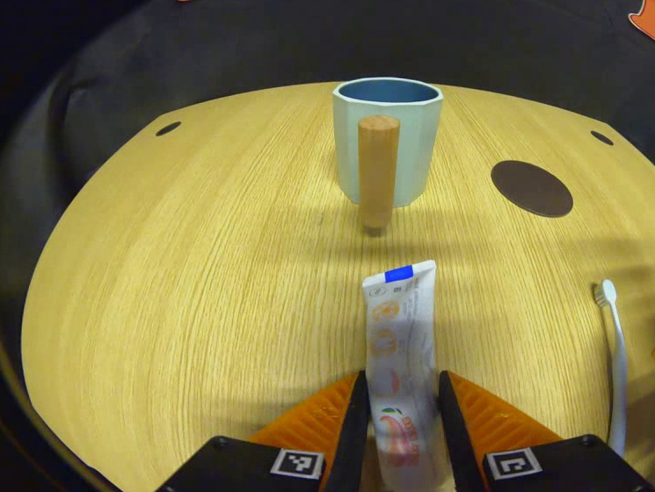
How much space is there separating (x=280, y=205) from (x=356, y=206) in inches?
3.08

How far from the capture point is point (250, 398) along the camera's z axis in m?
0.17

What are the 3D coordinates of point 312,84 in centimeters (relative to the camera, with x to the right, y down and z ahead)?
(-6.0, -39.9, 52.5)

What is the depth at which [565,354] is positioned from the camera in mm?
140

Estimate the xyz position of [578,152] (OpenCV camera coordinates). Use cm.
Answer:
(40.6, -20.1, 31.1)

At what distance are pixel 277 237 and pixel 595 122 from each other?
78.2 cm

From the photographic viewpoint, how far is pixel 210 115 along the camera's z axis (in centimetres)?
50.0

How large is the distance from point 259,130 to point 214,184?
0.482 feet

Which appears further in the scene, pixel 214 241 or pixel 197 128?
pixel 197 128

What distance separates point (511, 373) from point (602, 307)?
0.12 metres

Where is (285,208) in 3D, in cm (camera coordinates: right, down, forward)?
(-4.3, -4.3, 27.9)

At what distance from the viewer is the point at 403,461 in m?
0.10

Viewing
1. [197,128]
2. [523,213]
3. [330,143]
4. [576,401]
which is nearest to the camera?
[576,401]

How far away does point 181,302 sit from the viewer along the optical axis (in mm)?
225

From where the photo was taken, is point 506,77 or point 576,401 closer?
point 576,401

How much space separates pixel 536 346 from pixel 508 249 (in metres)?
0.10

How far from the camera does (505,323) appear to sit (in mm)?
168

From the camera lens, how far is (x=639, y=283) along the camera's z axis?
152mm

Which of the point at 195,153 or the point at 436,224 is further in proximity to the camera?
the point at 195,153

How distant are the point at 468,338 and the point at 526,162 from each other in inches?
11.35

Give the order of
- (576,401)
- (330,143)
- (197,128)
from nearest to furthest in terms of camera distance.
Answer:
1. (576,401)
2. (330,143)
3. (197,128)

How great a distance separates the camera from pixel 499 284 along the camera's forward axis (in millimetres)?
189

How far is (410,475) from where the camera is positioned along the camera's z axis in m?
0.10
